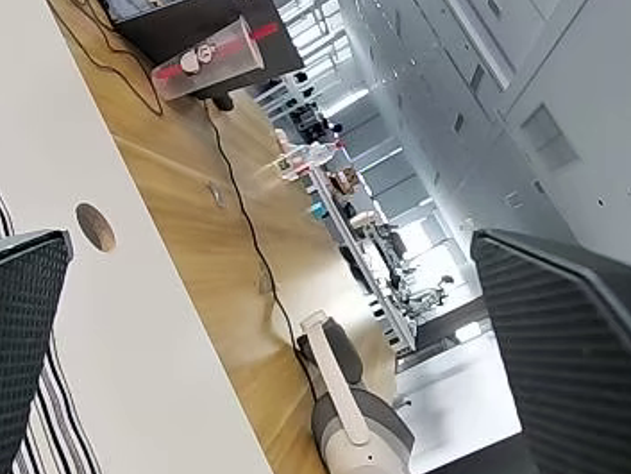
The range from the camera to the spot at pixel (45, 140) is 17.4 in.
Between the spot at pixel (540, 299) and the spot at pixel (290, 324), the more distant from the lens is the spot at pixel (290, 324).
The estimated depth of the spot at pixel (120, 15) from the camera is 31.7 in.
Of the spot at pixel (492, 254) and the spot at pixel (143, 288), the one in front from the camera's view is the spot at pixel (492, 254).
